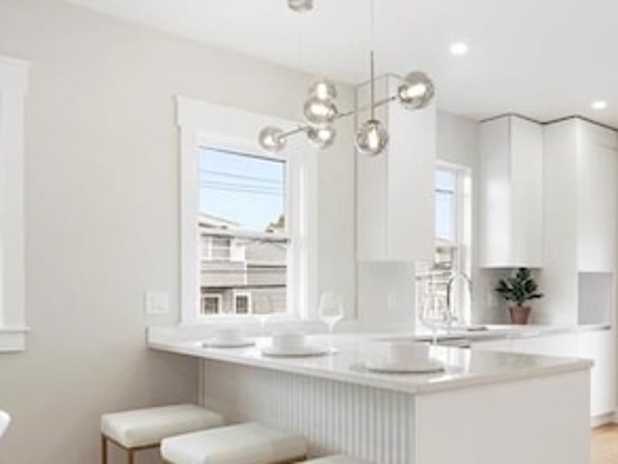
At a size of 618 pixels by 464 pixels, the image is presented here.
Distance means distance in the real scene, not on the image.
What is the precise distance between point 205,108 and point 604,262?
3.74 metres

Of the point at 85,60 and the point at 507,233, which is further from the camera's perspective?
the point at 507,233

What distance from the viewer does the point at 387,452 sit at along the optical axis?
213 cm

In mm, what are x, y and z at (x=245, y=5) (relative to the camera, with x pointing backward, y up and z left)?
(-3359, 1167, 315)

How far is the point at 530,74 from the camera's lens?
4.28m

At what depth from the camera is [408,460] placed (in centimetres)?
205

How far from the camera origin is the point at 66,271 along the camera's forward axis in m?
3.23

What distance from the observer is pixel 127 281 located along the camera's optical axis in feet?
11.2

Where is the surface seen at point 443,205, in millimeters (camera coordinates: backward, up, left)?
(-5286, 215, -1197)

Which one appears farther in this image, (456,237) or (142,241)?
(456,237)

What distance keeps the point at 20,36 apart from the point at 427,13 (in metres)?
2.09

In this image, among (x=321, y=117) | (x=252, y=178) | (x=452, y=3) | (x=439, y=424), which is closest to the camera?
(x=439, y=424)

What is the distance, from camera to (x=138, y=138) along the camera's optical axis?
11.6ft

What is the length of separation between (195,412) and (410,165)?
2.33 metres

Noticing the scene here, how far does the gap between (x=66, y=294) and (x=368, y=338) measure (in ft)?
5.67

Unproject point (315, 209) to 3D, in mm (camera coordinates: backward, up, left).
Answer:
(-4187, 136, -57)

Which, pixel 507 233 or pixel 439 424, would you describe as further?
pixel 507 233

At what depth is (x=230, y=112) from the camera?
12.7 ft

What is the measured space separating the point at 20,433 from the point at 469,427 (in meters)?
2.31

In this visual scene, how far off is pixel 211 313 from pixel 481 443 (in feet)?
7.48

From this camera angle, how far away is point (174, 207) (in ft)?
11.9

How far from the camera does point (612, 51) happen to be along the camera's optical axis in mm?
3820

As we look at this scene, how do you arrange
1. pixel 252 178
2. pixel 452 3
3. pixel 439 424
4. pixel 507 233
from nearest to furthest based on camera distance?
pixel 439 424, pixel 452 3, pixel 252 178, pixel 507 233
